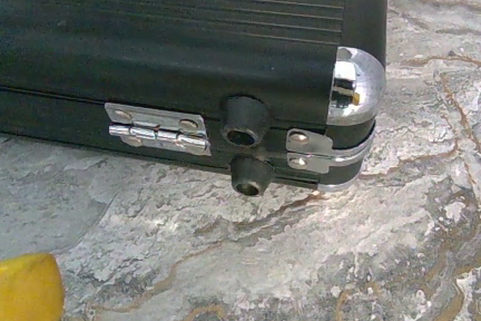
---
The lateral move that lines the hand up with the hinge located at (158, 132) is 1.4 in left.
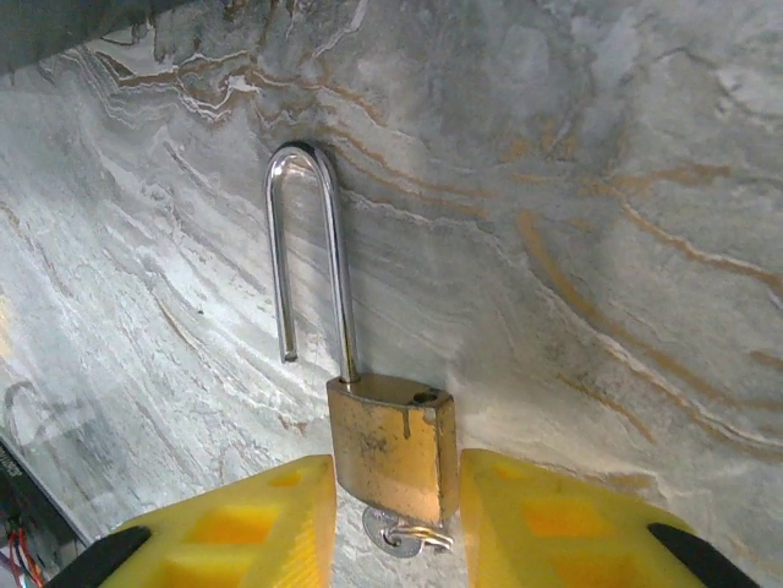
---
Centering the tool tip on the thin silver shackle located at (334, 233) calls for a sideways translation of 0.6 in left.
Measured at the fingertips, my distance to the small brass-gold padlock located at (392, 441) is 0.3 in.
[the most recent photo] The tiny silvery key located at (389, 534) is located 1.4 in from the end effector's fingertips.
